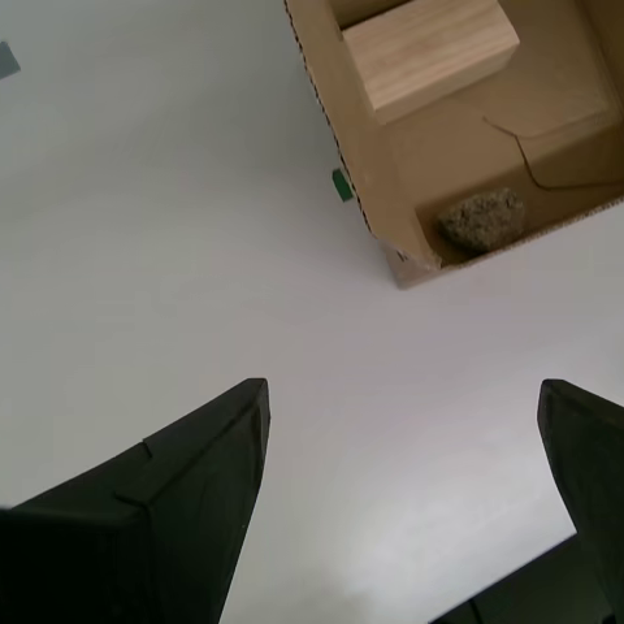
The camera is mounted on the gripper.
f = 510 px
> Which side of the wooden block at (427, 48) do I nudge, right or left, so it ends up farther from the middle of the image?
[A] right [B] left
[B]
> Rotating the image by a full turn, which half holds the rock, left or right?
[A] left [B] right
[B]
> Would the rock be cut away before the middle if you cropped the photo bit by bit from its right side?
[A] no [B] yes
[B]
